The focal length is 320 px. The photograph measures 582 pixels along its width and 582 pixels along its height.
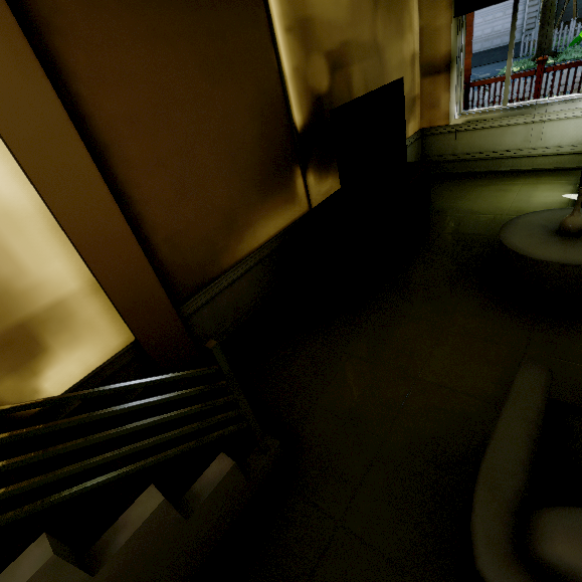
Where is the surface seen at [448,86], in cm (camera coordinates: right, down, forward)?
(211, -273, 440)

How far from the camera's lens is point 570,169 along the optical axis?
13.5 ft

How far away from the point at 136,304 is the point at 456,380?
206 centimetres

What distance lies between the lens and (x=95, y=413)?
99 centimetres

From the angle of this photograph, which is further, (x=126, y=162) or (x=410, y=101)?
(x=410, y=101)

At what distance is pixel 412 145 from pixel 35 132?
4627 mm

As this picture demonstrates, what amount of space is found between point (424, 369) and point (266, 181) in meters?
1.87

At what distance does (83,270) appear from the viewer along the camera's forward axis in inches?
68.5

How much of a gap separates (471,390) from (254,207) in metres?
2.00

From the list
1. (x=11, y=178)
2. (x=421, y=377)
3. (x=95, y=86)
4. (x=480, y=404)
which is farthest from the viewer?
(x=421, y=377)

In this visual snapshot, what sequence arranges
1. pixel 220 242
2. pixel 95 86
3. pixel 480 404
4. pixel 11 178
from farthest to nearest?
pixel 220 242 → pixel 480 404 → pixel 95 86 → pixel 11 178

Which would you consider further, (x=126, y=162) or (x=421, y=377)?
(x=421, y=377)

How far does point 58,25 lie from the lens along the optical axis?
4.83 feet

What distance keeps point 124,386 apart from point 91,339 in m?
1.01

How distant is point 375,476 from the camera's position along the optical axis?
1.71 m

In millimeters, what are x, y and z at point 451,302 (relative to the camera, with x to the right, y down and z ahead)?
(1308, 92, 2671)

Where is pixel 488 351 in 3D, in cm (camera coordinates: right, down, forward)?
(131, 41, 220)

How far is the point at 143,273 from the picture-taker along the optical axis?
6.41ft

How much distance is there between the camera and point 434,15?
408 cm

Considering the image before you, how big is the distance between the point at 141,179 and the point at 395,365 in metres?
2.05

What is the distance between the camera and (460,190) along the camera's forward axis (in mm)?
4416

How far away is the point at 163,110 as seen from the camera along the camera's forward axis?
6.28 ft

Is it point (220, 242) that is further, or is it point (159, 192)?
point (220, 242)
